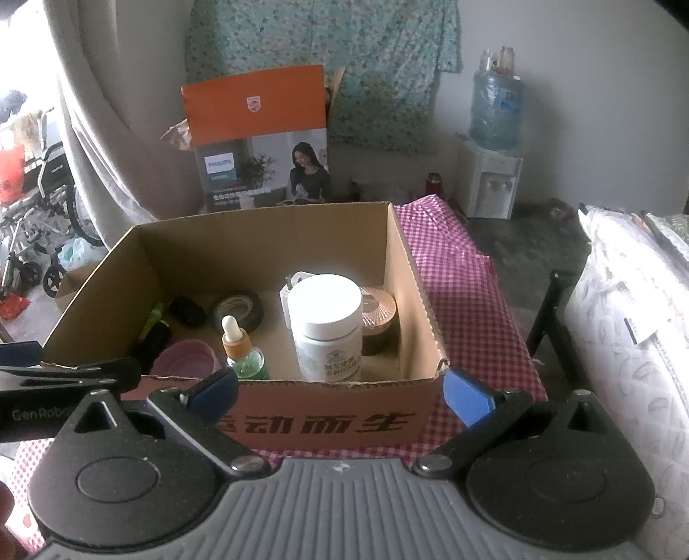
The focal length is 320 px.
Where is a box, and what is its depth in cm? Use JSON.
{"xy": [257, 127], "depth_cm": 81.7}
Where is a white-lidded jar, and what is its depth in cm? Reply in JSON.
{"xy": [324, 306], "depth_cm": 19.9}
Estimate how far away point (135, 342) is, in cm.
29.3
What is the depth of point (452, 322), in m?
0.320
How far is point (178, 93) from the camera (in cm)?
113.4
